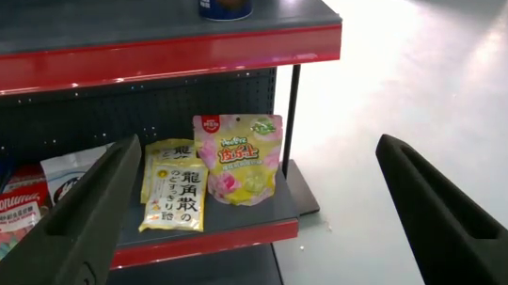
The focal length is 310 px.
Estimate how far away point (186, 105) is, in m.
0.762
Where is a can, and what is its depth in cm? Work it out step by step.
Position in the image: (227, 4)
Opposite edges: (199, 3), (251, 3)
Size in the image = 251 - 199 = 52 px
Physical size: about 5.9 cm
Depth = focal length * physical size / size in the image = 310 * 5.9 / 52 = 35.2 cm
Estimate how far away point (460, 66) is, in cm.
203.3
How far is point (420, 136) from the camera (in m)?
1.588
